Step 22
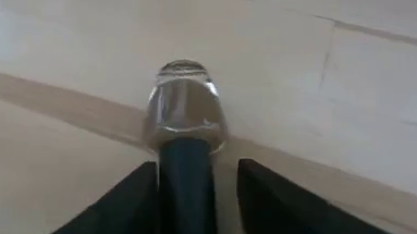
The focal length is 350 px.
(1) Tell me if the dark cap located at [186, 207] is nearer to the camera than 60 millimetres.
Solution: No
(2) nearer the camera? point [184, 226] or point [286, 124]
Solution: Point [184, 226]
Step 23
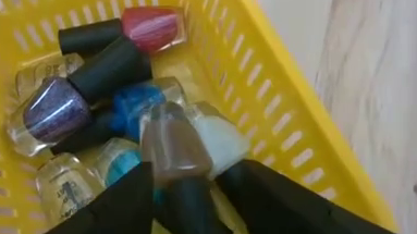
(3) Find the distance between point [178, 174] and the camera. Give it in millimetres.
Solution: 125 millimetres
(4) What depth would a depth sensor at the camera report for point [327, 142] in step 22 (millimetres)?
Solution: 124 millimetres
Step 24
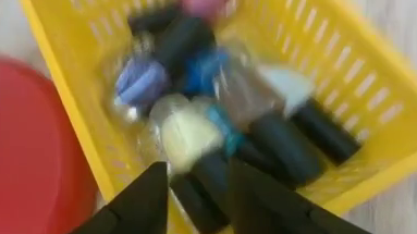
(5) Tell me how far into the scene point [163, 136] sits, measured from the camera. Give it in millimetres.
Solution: 157 millimetres
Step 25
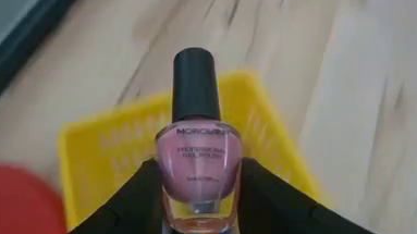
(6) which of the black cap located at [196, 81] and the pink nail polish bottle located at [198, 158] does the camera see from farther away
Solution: The black cap
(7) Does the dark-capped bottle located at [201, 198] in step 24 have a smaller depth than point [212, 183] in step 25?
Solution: No
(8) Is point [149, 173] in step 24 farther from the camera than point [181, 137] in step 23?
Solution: No
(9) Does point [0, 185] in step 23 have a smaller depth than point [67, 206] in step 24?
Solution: Yes
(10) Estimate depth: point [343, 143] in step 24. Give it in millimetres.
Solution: 160 millimetres
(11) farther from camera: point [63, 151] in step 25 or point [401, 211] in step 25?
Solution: Point [401, 211] in step 25
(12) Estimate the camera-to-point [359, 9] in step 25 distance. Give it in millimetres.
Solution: 300 millimetres
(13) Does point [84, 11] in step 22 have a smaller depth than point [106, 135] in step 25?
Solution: Yes
